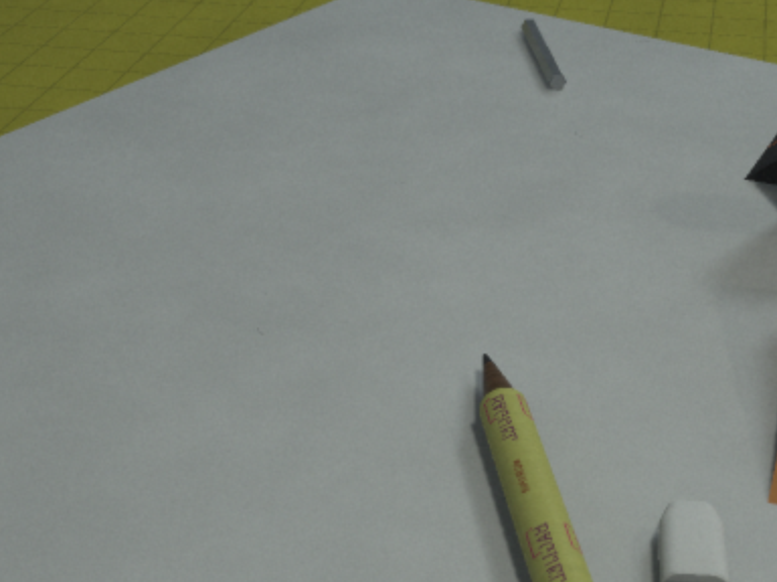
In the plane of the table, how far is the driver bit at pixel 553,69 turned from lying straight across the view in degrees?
85 degrees
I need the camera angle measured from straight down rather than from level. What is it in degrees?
62 degrees
